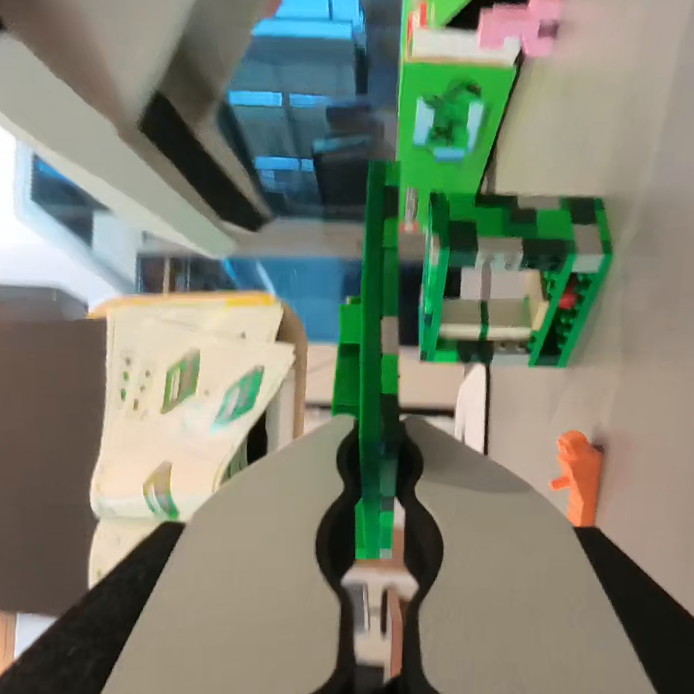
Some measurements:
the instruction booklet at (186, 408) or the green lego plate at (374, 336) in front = green lego plate
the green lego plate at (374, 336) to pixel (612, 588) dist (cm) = 5.6
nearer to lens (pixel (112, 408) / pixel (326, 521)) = pixel (326, 521)
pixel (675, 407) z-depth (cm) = 16.6
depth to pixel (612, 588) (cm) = 7.8
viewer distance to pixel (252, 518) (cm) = 9.3
